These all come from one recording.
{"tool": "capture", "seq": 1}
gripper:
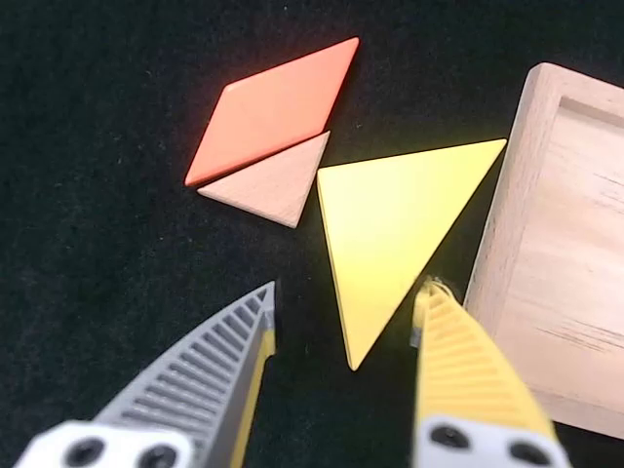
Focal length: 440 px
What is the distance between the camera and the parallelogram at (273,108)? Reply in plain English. I'd estimate 0.144 m.
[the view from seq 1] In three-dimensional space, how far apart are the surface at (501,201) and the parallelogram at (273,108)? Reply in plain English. Best guess: 0.085 m.
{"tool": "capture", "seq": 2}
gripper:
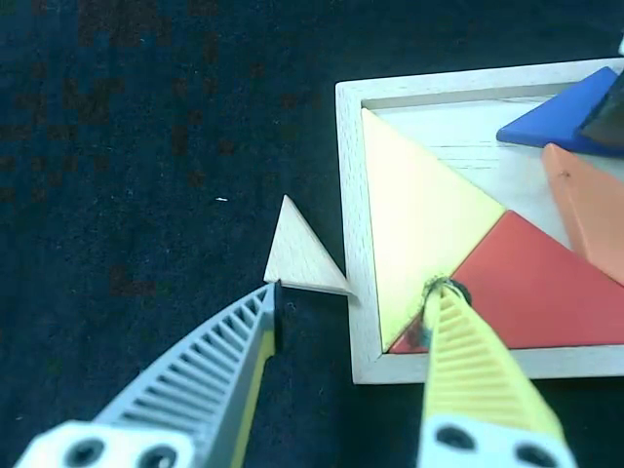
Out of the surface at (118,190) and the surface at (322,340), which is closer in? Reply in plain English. The surface at (322,340), it seems.
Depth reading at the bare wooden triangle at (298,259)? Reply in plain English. I'd estimate 0.158 m.
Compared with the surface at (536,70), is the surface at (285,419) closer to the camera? Yes.
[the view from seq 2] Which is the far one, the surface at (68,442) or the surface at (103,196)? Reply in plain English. The surface at (103,196) is more distant.
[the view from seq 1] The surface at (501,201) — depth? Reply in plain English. Maybe 0.155 m.
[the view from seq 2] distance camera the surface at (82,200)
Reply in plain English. Approximately 0.185 m.
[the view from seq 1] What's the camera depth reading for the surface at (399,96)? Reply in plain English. The camera is 0.156 m from the surface at (399,96).
